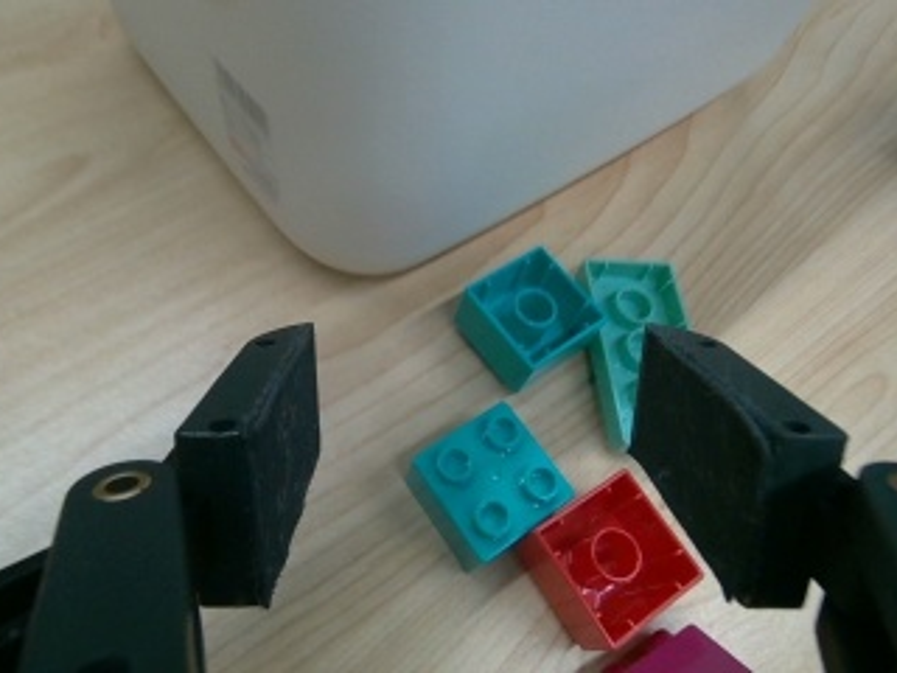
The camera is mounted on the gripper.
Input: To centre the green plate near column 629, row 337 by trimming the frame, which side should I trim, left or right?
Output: Left
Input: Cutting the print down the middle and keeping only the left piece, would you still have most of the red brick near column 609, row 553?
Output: No
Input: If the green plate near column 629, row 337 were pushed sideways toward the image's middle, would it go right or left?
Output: Left
